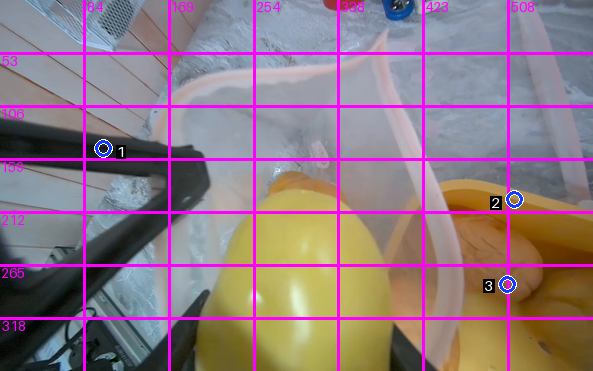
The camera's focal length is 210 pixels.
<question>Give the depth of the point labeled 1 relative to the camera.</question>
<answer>Around 64 mm.</answer>
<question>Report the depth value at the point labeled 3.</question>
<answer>Around 157 mm.</answer>
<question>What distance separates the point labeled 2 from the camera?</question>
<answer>Around 154 mm.</answer>
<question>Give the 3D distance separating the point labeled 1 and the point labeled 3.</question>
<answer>Around 258 mm.</answer>
